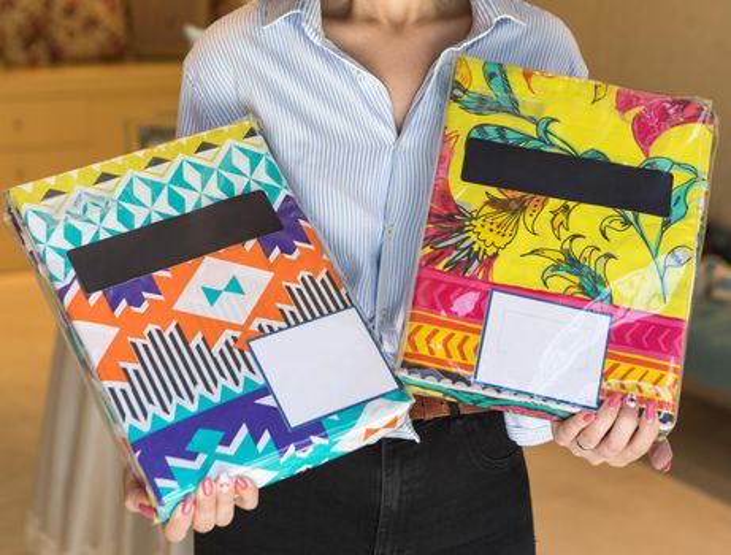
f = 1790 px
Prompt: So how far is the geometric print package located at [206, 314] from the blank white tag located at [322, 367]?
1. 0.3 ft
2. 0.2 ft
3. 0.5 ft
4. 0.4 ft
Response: 4.

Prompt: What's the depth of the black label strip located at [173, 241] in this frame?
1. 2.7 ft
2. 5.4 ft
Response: 2.

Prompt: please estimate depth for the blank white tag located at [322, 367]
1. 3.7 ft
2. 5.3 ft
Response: 2.

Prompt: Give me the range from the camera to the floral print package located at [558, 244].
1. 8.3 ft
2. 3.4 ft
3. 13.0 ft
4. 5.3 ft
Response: 4.

